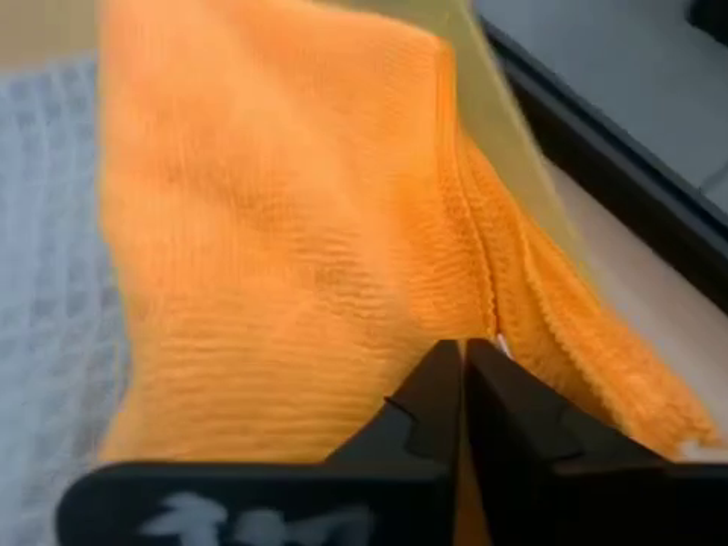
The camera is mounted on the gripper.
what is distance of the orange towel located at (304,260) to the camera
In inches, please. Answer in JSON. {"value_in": 4.6}
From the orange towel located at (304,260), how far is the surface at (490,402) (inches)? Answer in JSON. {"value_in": 2.2}
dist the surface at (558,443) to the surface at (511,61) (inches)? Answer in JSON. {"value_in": 7.5}
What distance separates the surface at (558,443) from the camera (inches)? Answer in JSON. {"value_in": 2.3}
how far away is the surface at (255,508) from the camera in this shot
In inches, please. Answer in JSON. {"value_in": 1.4}
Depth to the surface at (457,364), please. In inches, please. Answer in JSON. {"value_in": 3.5}
